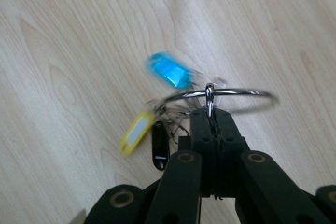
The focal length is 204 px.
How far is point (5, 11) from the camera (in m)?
0.201
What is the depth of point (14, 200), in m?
0.200
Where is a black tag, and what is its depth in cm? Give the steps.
Pixel: (160, 144)
Edges: (160, 121), (160, 170)
Size in pixels = 170 − 121 = 49 px
Actual size ≈ 4.8 cm
Depth = focal length × actual size / size in pixels = 204 × 4.8 / 49 = 20.0 cm
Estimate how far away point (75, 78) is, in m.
0.201
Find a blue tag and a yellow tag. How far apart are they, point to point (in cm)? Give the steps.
Blue tag: pixel (171, 72), depth ≈ 19.6 cm
Yellow tag: pixel (135, 133), depth ≈ 19.9 cm
Difference in the image plane ≈ 6.9 cm
Depth difference = 19.9 − 19.6 = 0.3 cm
Total distance = √(difference in the image plane² + depth difference²) = √(6.9² + 0.3²) = 6.9 cm
